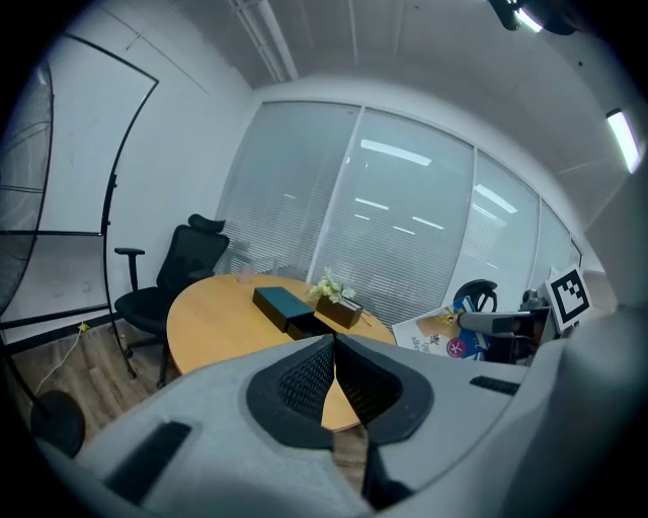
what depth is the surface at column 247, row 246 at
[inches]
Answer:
I'd estimate 49.8 in.
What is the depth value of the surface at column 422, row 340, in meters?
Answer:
Somewhere near 0.201 m.
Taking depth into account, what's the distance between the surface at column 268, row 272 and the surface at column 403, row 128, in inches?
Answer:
My estimate is 66.3 in.
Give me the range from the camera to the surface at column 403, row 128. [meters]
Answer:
I'd say 0.977 m.
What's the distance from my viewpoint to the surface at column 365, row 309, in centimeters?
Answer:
Around 112.0 cm.
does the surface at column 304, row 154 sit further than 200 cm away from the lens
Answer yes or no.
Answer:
No.
